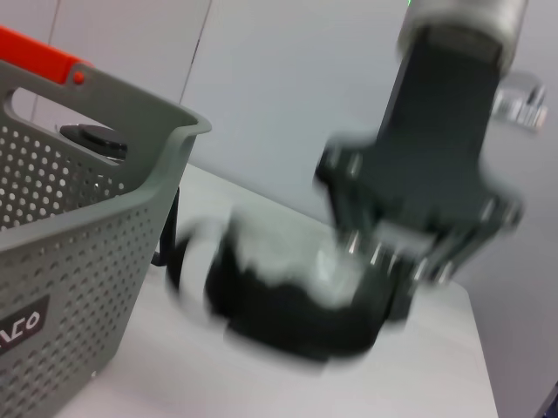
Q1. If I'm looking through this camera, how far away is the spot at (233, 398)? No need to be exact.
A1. Approx. 0.41 m

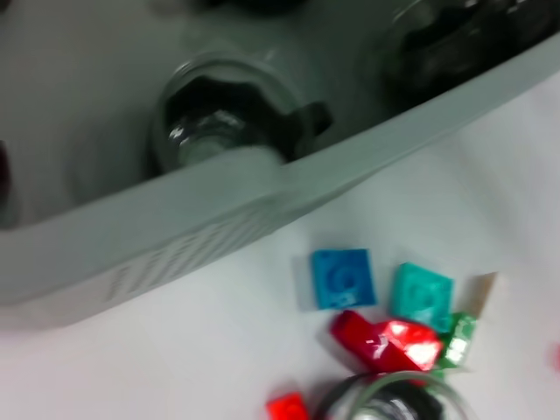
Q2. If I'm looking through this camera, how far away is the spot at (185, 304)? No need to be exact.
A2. Approx. 0.26 m

